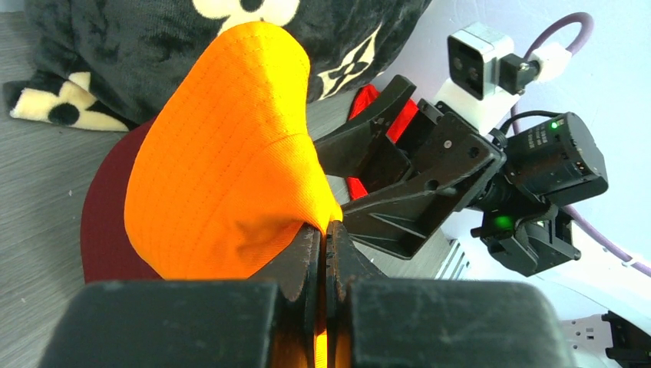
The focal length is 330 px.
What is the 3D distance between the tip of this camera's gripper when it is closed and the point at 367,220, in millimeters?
86

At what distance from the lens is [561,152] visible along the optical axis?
246 millimetres

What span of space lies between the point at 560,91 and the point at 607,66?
7.4cm

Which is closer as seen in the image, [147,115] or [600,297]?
[600,297]

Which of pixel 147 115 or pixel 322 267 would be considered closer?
pixel 322 267

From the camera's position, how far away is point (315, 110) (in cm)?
65.6

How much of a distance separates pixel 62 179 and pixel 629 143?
87.2cm

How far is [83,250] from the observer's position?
0.287m

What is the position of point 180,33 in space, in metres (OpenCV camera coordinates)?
(-0.138, -0.146, 0.313)

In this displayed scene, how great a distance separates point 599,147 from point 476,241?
0.352 metres

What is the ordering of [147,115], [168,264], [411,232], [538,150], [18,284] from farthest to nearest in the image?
[147,115]
[18,284]
[538,150]
[411,232]
[168,264]

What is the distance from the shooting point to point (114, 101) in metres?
0.376

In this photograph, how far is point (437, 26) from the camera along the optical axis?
68.5 cm

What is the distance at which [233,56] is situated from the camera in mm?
144

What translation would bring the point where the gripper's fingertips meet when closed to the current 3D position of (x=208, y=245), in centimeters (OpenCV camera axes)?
(-5.2, 1.0, 0.5)

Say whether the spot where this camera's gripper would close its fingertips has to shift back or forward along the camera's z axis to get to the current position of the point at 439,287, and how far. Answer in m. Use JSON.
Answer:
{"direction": "back", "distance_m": 0.115}

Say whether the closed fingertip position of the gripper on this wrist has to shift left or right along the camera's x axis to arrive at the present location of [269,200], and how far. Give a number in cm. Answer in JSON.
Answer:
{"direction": "left", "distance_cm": 2.0}

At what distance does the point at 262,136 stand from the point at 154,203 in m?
0.069

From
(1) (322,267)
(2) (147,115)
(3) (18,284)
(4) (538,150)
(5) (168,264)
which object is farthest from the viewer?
(2) (147,115)

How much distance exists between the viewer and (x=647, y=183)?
0.601 m

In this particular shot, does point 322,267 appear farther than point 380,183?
No

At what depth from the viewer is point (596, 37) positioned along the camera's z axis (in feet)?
1.814

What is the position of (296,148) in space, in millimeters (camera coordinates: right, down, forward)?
(-12, -15, 135)

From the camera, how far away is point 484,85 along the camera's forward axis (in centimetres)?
23.1

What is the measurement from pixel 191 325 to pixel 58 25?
430 millimetres

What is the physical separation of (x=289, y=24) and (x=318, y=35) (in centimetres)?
5.3

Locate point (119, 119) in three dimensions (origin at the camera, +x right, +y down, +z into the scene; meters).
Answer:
(-0.250, -0.081, 0.399)
